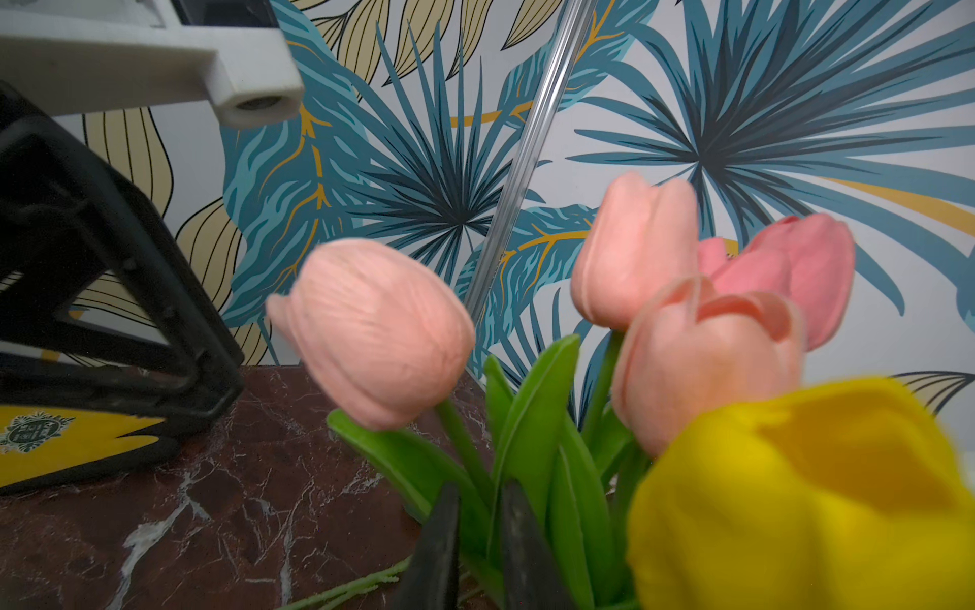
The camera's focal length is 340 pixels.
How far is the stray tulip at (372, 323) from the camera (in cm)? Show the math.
Real span ≈ 4.8 cm
Endpoints: (308, 256), (444, 399)
Span in pixels = √((444 - 308)² + (399 - 256)²) = 197 px
Distance = focal length × real span / span in pixels = 340 × 4.8 / 197 = 8.3 cm
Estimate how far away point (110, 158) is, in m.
0.377
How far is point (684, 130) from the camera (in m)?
0.471
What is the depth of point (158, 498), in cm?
29.8
